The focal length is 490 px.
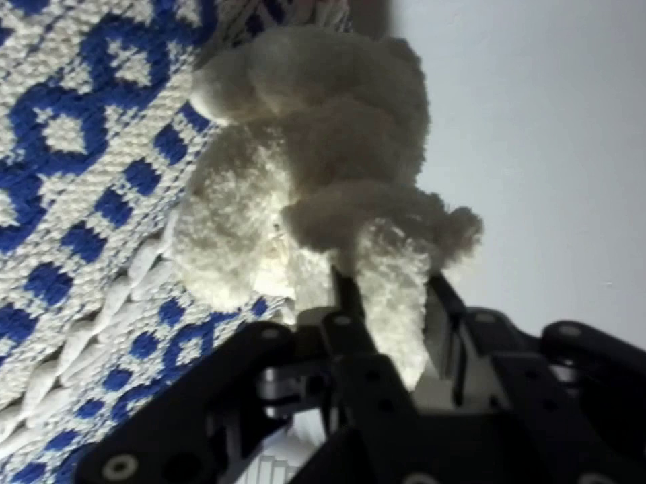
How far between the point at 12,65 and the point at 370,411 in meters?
0.179

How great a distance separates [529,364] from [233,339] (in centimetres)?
6.5

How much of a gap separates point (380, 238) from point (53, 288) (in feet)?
0.481

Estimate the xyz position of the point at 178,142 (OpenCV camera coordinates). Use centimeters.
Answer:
(-6.9, -4.8, 23.2)

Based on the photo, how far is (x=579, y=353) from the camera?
0.117 m

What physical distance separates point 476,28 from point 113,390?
52.4cm

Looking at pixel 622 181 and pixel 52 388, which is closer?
pixel 52 388

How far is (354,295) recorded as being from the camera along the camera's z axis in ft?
0.478

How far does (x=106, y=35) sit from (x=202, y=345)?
0.179 metres

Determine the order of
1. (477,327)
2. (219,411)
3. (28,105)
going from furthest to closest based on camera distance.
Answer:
(28,105) → (477,327) → (219,411)

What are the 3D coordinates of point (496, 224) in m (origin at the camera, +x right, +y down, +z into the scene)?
(0.192, -0.020, 0.564)

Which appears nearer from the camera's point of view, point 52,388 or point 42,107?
point 42,107

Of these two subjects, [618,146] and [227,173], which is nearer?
[227,173]

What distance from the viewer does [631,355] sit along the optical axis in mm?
115

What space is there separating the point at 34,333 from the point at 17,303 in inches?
0.67

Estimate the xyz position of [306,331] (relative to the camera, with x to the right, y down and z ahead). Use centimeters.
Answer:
(-0.4, 2.4, 13.0)

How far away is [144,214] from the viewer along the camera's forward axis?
230mm

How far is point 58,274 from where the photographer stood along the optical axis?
20.8cm

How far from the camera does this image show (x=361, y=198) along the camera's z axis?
170mm

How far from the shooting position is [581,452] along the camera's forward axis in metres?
0.077

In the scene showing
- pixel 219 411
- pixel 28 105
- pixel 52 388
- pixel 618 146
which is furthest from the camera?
pixel 618 146

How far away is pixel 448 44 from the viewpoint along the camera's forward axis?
0.582 metres

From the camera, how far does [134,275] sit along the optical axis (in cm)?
23.4
